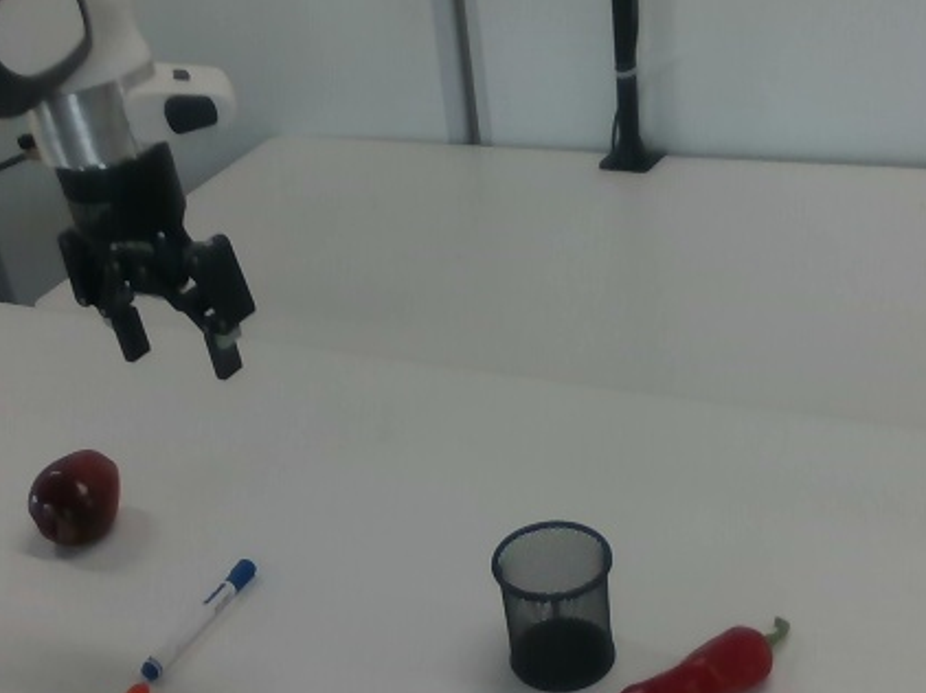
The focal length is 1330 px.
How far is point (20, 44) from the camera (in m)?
0.738
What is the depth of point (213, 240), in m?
0.884
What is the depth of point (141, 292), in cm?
93.2
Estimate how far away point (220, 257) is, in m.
0.886
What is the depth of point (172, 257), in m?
0.892
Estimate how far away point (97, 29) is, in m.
0.808
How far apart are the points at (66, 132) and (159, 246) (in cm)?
9.8
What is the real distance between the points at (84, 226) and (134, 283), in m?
0.062
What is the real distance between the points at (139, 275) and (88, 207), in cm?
6.0
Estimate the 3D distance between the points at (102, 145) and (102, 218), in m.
0.052
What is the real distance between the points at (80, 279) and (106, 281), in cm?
3.5
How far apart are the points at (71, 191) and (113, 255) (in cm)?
6.6
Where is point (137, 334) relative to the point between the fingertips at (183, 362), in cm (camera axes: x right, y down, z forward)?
-3.7, -2.2, 1.7
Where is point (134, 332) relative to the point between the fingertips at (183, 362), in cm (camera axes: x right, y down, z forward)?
-3.8, -2.3, 1.5
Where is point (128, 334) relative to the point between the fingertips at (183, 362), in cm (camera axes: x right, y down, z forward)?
-4.2, -2.1, 1.0
